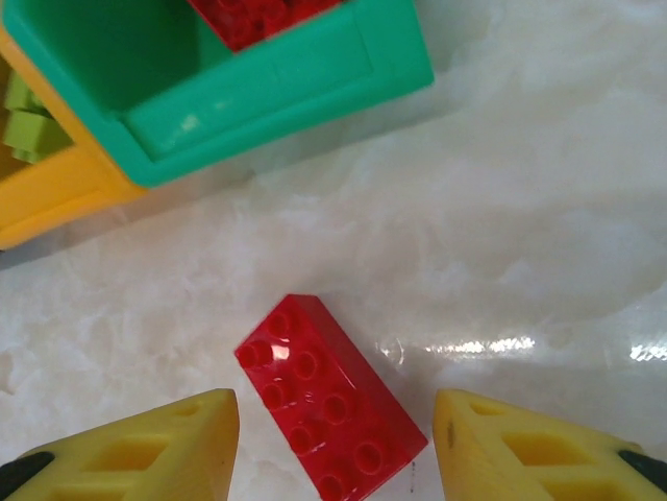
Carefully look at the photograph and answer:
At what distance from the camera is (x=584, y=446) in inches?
2.55

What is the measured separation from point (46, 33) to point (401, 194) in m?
0.127

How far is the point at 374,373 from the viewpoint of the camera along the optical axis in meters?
0.139

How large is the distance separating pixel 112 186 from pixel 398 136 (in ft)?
0.386

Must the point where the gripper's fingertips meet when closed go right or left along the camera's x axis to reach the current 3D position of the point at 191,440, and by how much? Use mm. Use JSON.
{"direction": "left", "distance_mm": 24}

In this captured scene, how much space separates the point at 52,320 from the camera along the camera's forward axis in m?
0.237

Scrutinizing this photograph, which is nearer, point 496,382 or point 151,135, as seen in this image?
point 496,382

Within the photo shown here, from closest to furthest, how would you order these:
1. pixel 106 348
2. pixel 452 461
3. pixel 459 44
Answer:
1. pixel 452 461
2. pixel 459 44
3. pixel 106 348

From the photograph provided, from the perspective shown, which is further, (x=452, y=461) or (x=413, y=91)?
(x=413, y=91)

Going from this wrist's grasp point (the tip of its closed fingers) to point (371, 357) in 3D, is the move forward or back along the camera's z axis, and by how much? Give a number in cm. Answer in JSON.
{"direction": "forward", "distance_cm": 4.8}

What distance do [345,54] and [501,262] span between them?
7.7 centimetres

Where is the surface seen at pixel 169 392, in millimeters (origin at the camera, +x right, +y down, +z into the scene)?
(-75, 63, 185)

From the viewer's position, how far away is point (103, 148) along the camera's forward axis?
0.155 m

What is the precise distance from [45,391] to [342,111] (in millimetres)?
232

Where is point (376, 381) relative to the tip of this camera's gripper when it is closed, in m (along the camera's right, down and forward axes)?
(0.014, 0.006, 0.042)

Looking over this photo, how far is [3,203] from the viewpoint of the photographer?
0.195 metres

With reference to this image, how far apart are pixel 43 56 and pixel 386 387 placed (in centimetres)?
15.7

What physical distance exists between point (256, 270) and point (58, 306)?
0.146 meters

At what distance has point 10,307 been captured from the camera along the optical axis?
26.2cm

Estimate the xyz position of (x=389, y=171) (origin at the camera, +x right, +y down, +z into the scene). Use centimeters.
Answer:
(2.0, -3.0, 14.8)

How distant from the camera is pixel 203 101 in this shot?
13.6 centimetres

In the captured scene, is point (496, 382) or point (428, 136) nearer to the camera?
point (496, 382)

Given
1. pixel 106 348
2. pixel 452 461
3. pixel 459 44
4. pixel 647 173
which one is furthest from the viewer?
pixel 106 348

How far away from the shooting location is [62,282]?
23.8cm

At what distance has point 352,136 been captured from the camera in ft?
0.516

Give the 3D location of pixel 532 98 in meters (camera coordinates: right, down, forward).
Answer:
(0.062, -0.049, 0.128)

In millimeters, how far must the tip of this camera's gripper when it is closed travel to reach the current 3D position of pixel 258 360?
52
